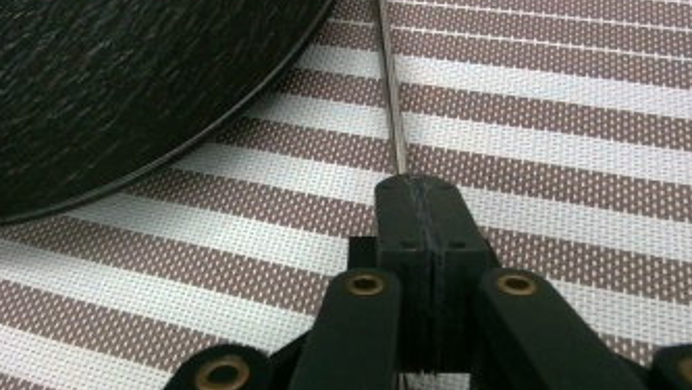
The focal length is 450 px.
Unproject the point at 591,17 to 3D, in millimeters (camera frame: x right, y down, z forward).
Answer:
(84, -61, 148)

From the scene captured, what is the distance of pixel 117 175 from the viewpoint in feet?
0.401

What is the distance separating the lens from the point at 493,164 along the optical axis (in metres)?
0.131

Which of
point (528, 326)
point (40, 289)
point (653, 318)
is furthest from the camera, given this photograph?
point (40, 289)

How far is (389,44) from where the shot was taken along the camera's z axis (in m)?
0.150

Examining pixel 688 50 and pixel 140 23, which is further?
pixel 140 23

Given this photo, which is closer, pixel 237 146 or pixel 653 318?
pixel 653 318

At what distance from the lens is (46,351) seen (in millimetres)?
127

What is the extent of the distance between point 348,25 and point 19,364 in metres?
0.143

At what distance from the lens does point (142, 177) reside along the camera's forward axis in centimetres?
12.1

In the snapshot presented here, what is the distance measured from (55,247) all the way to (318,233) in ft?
0.265

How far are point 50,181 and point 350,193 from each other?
0.271 ft

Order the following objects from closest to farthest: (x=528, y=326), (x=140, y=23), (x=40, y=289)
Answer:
(x=528, y=326), (x=40, y=289), (x=140, y=23)

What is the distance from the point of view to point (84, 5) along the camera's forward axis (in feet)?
0.575

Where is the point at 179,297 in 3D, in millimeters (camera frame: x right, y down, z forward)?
(-46, 28, 128)

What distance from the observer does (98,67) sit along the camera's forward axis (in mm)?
159

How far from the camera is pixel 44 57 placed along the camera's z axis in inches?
6.55

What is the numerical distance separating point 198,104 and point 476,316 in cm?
10.1

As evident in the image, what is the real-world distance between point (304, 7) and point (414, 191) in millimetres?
79

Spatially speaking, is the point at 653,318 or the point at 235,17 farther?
the point at 235,17

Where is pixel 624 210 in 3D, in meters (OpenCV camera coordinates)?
(0.076, 0.004, 0.119)

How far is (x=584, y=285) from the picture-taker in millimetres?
113

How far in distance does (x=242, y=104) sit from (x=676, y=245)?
0.121m
